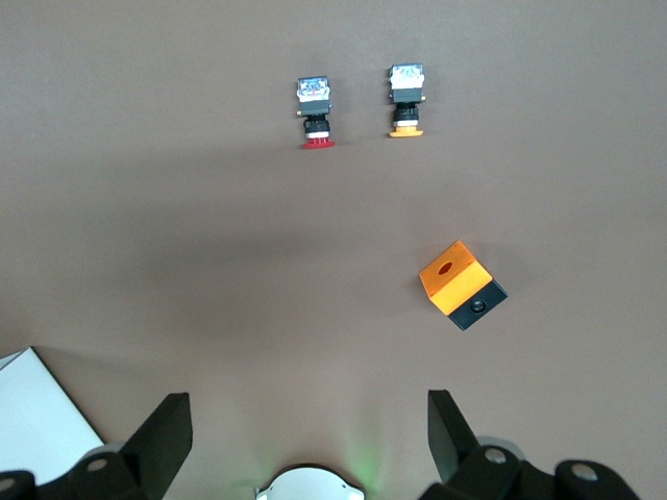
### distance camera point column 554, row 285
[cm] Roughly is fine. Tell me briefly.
The z-distance from the camera to point column 554, row 285 is 56 centimeters.

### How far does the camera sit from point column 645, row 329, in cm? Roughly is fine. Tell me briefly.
Measured from the camera, point column 645, row 329 is 58 centimeters away.

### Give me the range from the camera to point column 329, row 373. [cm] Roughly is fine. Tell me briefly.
The camera is separated from point column 329, row 373 by 61 centimeters.

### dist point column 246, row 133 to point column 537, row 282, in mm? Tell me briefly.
Point column 246, row 133 and point column 537, row 282 are 435 millimeters apart.

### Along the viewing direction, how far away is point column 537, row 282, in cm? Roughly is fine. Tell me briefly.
The camera sees point column 537, row 282 at a depth of 56 centimeters.

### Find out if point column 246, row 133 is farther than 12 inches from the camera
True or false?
true

